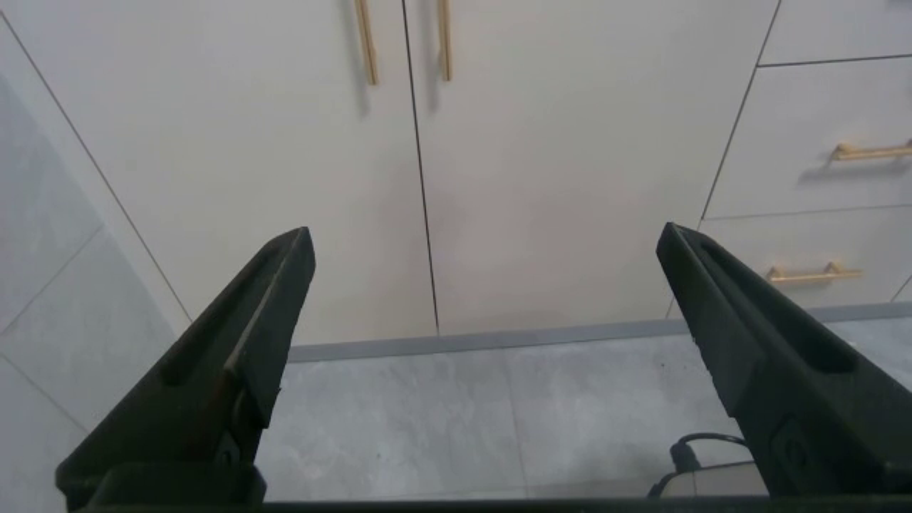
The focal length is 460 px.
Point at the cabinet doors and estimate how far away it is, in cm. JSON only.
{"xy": [572, 143], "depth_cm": 59.5}
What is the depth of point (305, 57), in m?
0.50
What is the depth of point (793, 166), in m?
0.65
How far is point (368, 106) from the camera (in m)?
0.54
